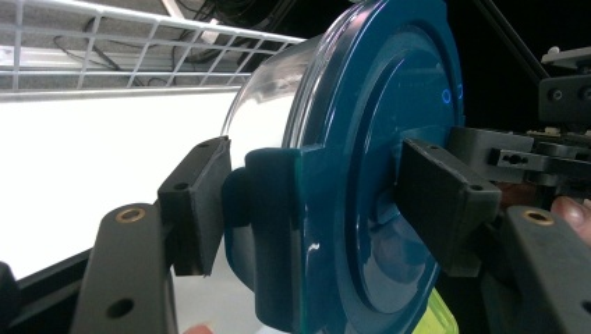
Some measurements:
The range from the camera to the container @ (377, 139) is 0.101 metres.
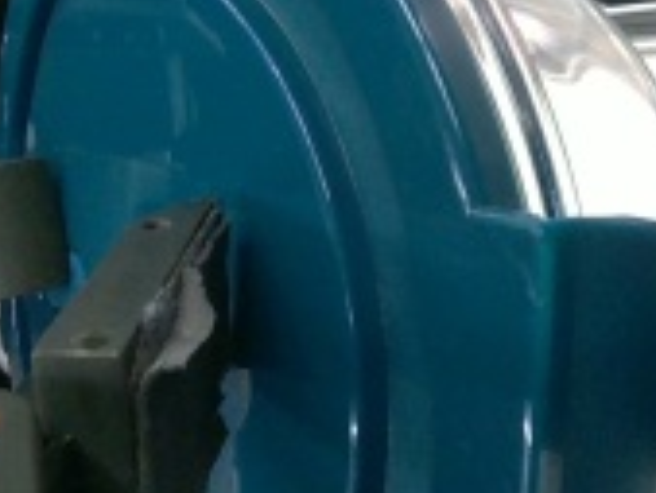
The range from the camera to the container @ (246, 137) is 0.102 metres.
